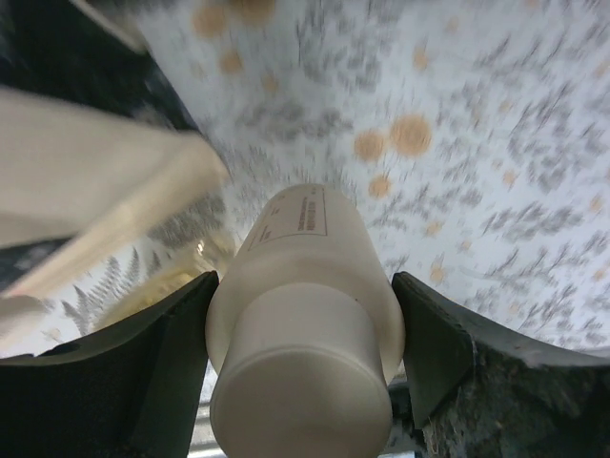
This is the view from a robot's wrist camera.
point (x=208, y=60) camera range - 323 millimeters.
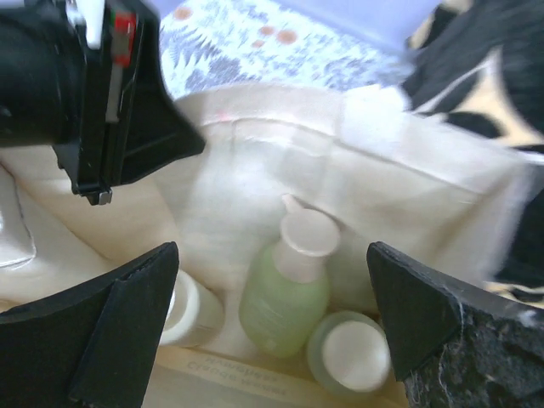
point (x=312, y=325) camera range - 306 millimeters.
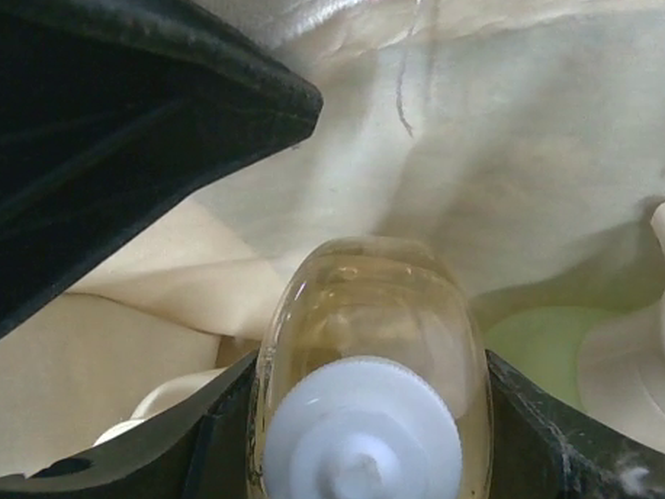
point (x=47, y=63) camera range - 69 millimeters.
